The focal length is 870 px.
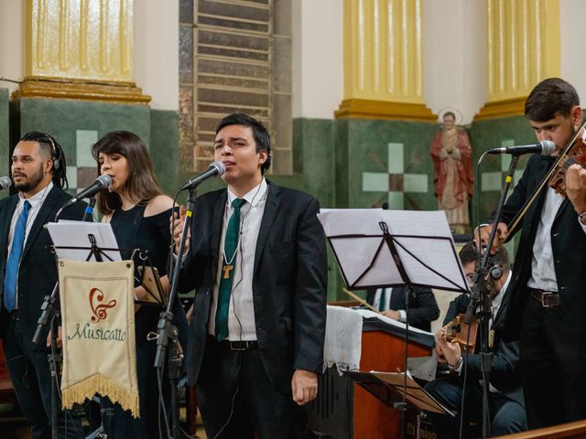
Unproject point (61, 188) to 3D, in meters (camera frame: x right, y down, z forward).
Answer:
(-1.32, -0.17, 4.95)

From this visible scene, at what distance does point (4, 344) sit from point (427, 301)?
304cm

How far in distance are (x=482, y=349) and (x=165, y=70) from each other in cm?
516

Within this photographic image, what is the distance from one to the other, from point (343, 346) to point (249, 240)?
1751mm

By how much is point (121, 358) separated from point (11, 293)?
4.01 feet

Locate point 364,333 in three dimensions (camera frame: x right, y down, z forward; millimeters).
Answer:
(419, 664, 5066)

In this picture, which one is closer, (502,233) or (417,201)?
(502,233)

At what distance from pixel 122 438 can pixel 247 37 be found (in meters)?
5.44

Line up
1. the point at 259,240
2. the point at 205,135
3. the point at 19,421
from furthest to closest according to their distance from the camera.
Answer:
the point at 205,135 > the point at 19,421 > the point at 259,240

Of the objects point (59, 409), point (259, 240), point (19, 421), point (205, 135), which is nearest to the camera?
point (259, 240)

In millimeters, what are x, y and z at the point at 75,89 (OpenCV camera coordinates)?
(-1804, -1082, 7215)

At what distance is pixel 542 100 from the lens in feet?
11.2

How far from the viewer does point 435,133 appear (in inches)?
355

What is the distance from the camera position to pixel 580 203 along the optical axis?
3.14 metres

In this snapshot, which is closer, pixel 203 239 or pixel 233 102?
pixel 203 239

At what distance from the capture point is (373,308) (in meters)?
6.15

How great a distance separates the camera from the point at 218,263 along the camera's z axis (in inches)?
134

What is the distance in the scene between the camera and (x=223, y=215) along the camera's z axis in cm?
348

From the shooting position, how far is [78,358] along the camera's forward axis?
3816mm

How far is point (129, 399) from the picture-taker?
373cm

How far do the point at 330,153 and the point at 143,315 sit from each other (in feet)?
16.4

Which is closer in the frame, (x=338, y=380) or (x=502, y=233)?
(x=502, y=233)

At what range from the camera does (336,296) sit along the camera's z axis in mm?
8508
